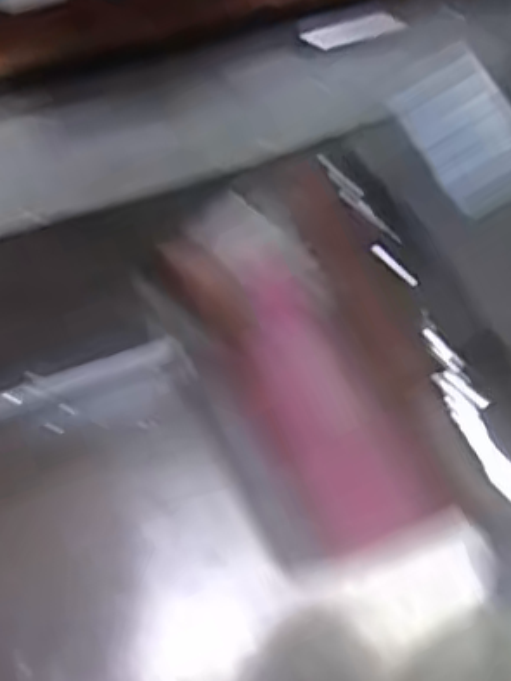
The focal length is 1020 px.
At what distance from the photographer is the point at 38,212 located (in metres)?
0.59

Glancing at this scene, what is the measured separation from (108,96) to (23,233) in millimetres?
103

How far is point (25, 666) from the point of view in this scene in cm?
67.1

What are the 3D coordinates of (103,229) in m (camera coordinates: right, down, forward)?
(-0.090, -0.066, 0.606)

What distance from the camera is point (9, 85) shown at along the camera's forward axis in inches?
24.25

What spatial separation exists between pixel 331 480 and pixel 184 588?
0.12 meters

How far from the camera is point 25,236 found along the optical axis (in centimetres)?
59.1

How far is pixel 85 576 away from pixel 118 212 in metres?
0.25

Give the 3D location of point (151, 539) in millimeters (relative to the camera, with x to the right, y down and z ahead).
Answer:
(-68, 130, 680)

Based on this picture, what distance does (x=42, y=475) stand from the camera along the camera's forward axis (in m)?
0.73

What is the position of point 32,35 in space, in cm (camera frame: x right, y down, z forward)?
(-13.8, -18.9, 62.9)

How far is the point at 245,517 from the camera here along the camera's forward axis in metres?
0.67

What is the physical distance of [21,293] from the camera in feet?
2.10

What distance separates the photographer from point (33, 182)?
606 millimetres

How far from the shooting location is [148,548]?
0.68 meters

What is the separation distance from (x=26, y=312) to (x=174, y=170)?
0.485 ft

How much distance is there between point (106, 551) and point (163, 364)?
0.451 ft
